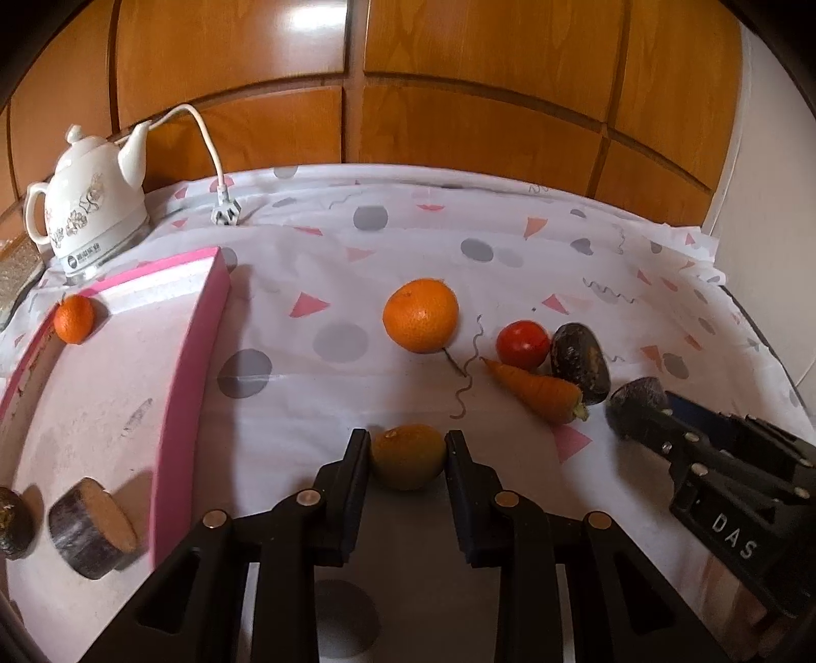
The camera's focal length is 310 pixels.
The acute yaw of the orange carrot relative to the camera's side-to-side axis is 50 deg.
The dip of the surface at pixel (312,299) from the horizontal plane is 0 deg.
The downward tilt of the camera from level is 41 deg.
